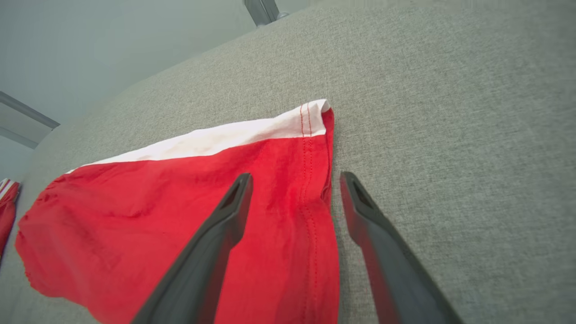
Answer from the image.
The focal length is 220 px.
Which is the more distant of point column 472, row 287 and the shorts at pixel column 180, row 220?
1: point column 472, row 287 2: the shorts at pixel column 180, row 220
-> 2
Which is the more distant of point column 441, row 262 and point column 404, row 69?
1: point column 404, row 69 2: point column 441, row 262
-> 1
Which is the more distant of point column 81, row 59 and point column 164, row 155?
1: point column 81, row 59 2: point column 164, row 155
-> 1
